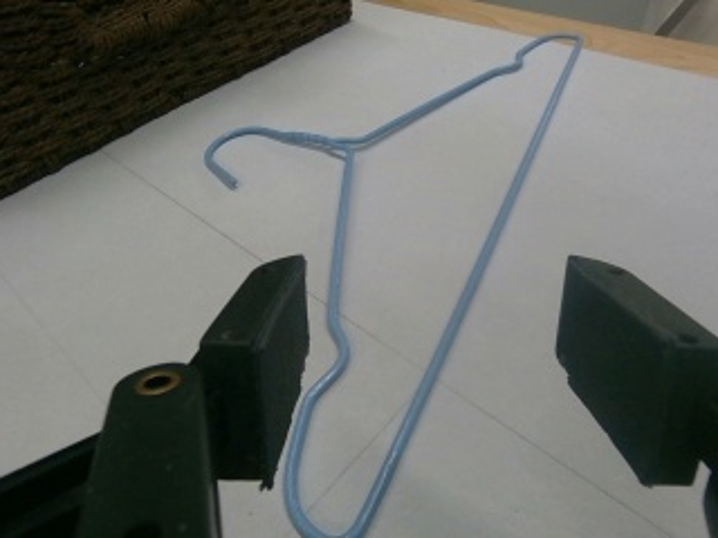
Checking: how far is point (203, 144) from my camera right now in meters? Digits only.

0.333

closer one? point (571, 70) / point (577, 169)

point (577, 169)

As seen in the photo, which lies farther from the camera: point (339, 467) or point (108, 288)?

point (108, 288)

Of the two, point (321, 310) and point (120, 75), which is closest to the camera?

point (321, 310)

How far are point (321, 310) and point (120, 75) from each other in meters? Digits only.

0.236

